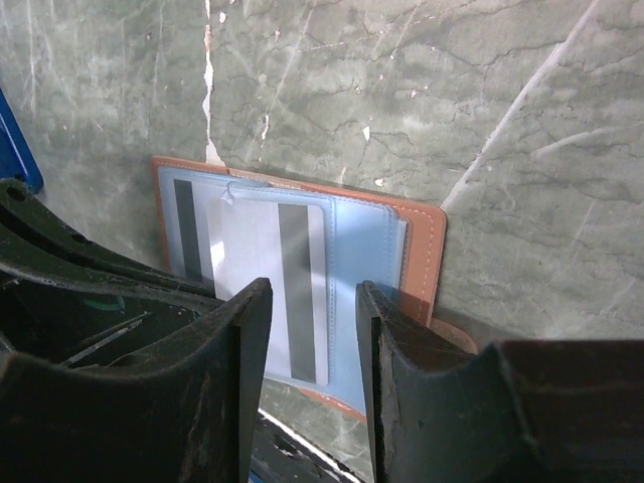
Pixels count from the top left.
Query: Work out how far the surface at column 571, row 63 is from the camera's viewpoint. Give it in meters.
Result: 0.100
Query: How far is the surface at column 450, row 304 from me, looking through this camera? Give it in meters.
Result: 0.139
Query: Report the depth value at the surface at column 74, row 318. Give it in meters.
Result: 0.166
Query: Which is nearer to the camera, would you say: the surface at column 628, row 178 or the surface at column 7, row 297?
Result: surface at column 628, row 178
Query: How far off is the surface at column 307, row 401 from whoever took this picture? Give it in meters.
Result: 0.201
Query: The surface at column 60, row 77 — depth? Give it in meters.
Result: 0.252
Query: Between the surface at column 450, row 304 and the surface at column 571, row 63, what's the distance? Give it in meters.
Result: 0.080
